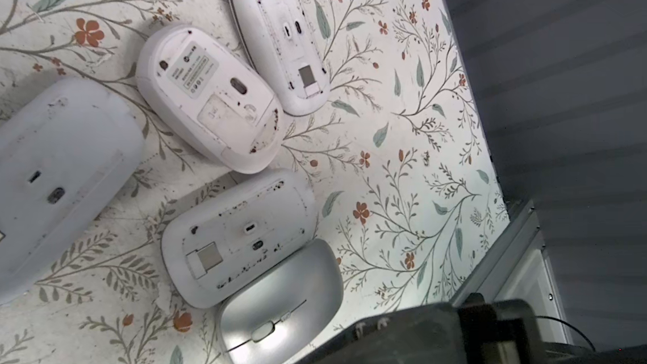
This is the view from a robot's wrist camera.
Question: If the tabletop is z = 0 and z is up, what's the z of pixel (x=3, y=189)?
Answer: 24 mm

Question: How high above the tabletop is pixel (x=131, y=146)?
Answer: 25 mm

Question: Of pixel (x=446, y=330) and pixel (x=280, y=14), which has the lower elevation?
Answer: pixel (x=280, y=14)

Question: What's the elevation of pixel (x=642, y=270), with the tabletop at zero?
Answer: 101 mm

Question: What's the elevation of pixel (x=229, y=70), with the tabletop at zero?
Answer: 29 mm

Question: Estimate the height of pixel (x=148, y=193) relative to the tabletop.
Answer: 0 mm

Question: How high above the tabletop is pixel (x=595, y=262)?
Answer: 55 mm

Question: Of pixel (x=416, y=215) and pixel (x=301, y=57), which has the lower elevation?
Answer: pixel (x=416, y=215)

